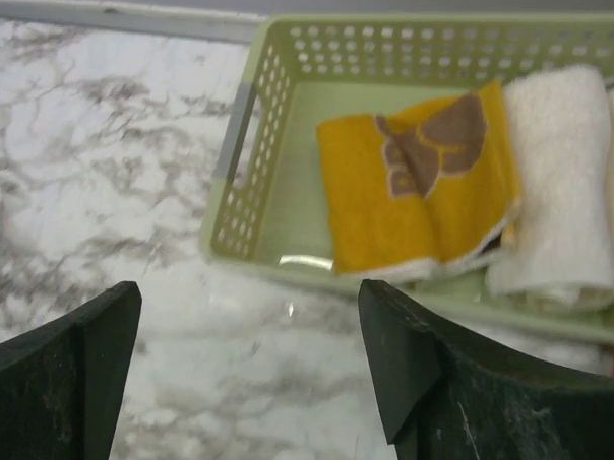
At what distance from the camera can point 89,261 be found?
0.429 m

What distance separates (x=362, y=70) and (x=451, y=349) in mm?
348

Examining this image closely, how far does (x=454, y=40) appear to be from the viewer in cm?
34.0

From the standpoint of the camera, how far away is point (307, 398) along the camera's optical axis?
35.2 centimetres

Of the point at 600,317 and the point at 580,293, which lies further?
the point at 600,317

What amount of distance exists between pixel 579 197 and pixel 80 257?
0.428 m

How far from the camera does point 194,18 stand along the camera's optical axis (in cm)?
48.5

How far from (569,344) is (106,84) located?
0.512 meters

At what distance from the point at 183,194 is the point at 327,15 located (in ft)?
0.679

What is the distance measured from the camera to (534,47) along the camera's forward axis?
33.6cm

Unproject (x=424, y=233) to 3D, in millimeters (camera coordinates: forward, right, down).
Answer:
(325, 84, 2)

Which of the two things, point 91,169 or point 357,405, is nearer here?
point 357,405

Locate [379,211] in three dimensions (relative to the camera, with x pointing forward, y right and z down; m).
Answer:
(0.333, 0.053, -0.014)

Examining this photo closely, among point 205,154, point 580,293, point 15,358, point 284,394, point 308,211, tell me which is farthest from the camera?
point 205,154

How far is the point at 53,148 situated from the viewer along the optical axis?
48.0cm

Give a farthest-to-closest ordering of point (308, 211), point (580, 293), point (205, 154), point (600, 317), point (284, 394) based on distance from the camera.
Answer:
point (205, 154) > point (308, 211) > point (284, 394) > point (600, 317) > point (580, 293)

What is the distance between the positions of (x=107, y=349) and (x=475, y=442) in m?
0.089

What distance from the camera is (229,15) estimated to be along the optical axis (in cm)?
47.4

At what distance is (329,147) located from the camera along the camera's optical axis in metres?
0.348

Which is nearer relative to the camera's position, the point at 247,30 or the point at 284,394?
the point at 284,394

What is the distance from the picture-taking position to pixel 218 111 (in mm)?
444

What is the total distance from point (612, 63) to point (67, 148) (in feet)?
1.666

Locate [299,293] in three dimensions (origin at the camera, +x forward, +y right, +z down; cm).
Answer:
(37.6, -0.7, 5.4)
